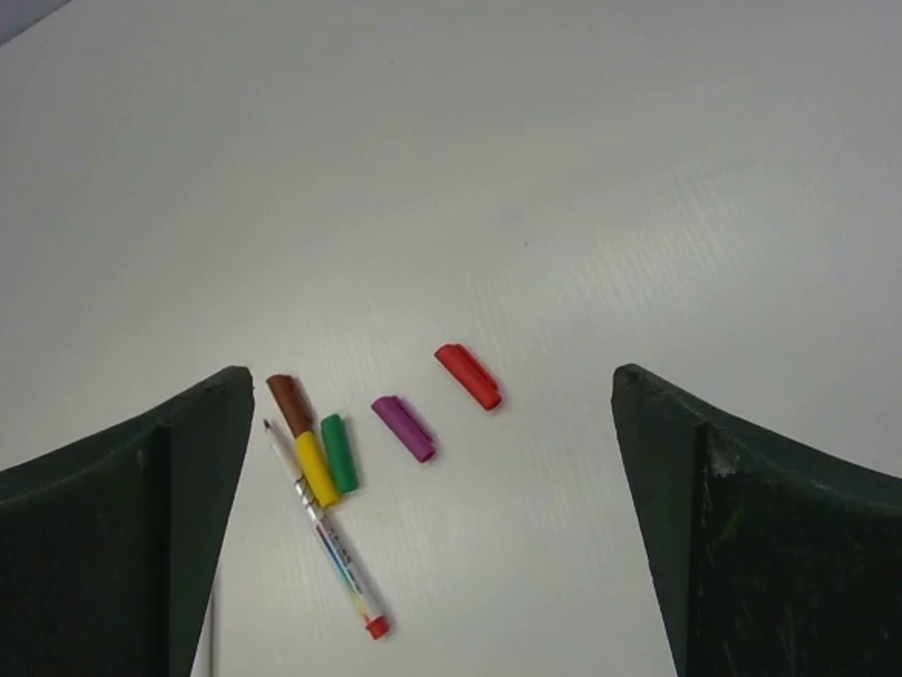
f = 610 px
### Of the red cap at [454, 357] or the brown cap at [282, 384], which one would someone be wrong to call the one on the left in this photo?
the red cap

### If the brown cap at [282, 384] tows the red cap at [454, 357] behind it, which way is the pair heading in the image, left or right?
left

